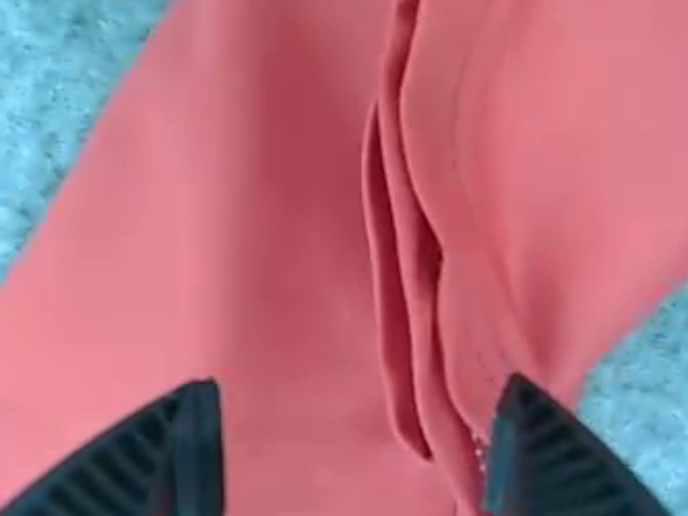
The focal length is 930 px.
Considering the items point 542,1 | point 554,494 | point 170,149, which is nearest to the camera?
point 554,494

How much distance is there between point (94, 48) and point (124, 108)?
15mm

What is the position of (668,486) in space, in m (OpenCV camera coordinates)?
(0.072, 0.051, 0.216)

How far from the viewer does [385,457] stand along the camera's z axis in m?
0.208

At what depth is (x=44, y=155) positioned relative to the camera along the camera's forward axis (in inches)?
8.07

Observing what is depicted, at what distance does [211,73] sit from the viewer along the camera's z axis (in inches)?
7.66

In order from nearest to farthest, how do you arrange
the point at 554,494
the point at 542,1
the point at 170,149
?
the point at 554,494 → the point at 542,1 → the point at 170,149

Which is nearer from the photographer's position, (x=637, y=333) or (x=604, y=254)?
(x=604, y=254)

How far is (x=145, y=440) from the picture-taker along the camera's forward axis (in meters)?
0.115

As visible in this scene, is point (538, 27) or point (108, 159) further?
point (108, 159)

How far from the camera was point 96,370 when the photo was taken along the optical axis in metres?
0.210

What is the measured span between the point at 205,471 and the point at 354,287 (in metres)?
0.087

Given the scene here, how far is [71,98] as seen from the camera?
0.203 meters

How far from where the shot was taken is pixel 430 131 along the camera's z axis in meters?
0.157

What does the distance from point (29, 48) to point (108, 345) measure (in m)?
0.069

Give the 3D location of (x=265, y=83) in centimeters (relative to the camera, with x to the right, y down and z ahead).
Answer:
(-1.6, -3.6, 19.4)

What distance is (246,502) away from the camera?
21.2 cm

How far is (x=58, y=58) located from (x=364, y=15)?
0.223 ft

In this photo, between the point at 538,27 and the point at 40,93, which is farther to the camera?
the point at 40,93

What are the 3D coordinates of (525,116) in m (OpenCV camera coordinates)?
(0.030, -0.024, 0.158)

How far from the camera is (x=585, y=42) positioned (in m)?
0.153

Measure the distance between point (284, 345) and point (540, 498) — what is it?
105 millimetres

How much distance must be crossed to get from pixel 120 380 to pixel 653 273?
11.6cm
